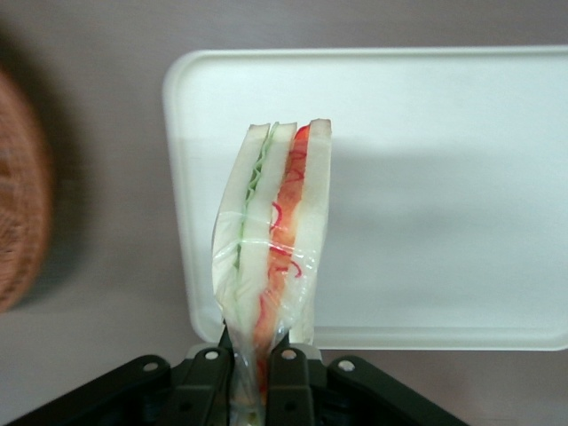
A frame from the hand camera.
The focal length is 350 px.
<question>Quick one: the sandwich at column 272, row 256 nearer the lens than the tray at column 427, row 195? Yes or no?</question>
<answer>yes</answer>
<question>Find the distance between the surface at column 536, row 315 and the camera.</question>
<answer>Around 0.331 m.</answer>
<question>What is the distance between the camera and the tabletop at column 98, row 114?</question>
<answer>Its depth is about 0.280 m.</answer>
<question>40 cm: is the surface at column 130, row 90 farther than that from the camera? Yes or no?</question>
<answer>no</answer>
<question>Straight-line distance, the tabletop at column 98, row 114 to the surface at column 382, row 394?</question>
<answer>I get 0.290 m.</answer>
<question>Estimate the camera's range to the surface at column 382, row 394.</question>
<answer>Looks like 0.095 m.</answer>
